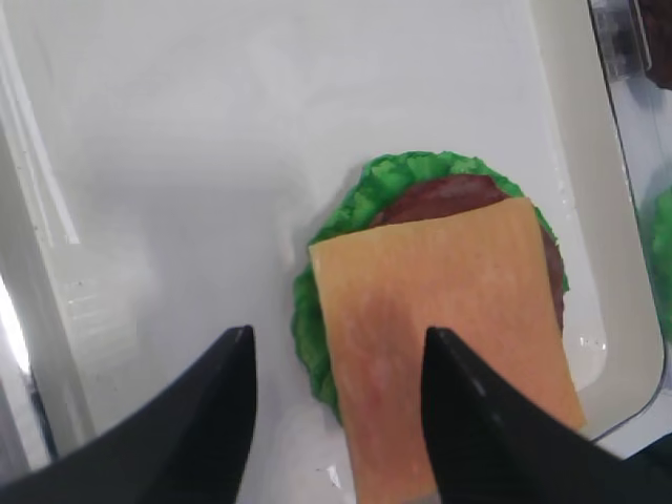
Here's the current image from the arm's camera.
(1) Between point [482, 327] and point [288, 99], which is further from where the shot was taken?
Solution: Point [288, 99]
(2) Can you tell me whether point [647, 267] or point [537, 274] is closer to the camera?
Solution: Point [537, 274]
(3) How far back from the lens is point [175, 40]? No need to be exact. Write numbers in words.
Solution: One hundred eighty-eight millimetres
(4) Compute the depth of point [405, 162] in camera coordinates. No need to be exact. Write numbers in words.
Solution: One hundred ninety-four millimetres
(5) how far away is point [420, 154] from the camera in this shot
No need to be exact. Write numbers in words.
Solution: One hundred ninety-seven millimetres
